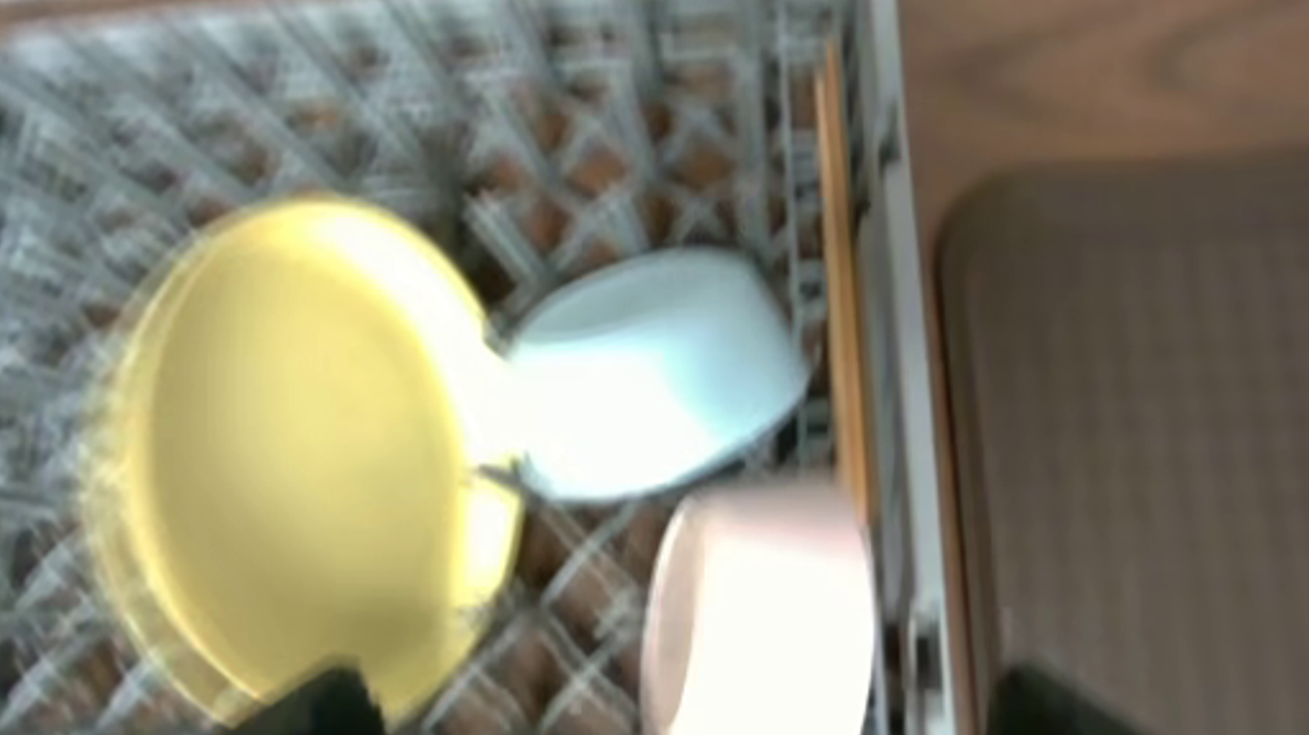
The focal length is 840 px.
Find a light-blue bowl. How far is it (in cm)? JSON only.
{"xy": [651, 375], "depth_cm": 27.5}
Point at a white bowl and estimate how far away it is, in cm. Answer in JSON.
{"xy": [767, 644], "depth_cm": 24.4}
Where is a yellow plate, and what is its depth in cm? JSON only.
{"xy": [308, 452], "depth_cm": 30.1}
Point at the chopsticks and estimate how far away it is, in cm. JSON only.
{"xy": [836, 259], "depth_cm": 33.6}
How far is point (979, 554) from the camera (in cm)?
36.0
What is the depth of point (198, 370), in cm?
26.0
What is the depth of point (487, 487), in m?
0.37
